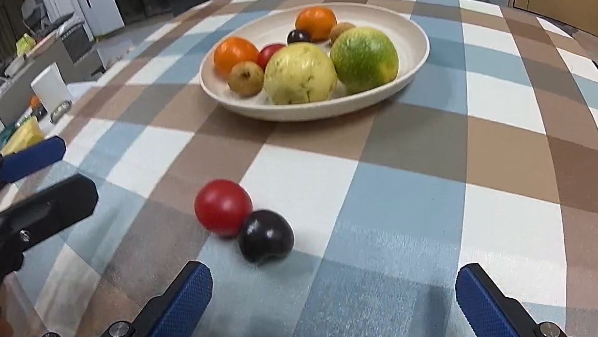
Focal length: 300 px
Let's figure out how wide the glossy dark purple plum-like fruit is. (in millimeters)
Approximately 28 mm
Checking: how far is the loose round red tomato from my camera right now in millimeters?
Approximately 153 mm
